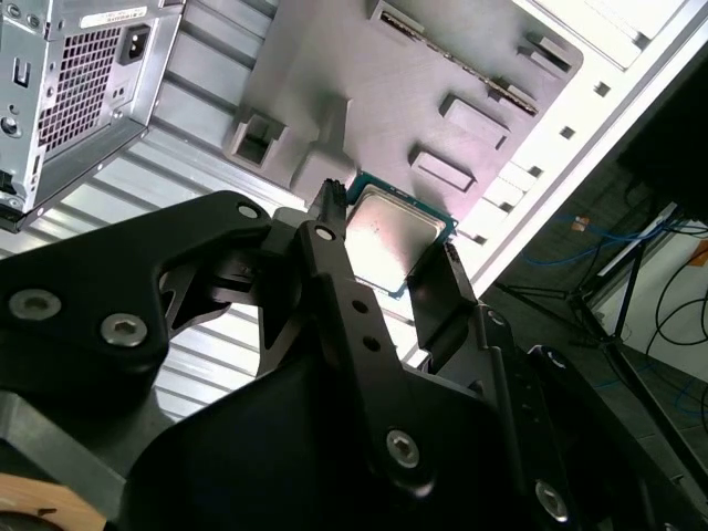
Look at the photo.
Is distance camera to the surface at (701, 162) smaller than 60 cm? no
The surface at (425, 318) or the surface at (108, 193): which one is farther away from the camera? The surface at (108, 193) is more distant.
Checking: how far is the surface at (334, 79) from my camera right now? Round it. Looks like 34 cm.
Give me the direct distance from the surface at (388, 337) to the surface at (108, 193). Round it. About 39 cm.
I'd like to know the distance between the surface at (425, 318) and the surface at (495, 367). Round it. 5 cm or so.
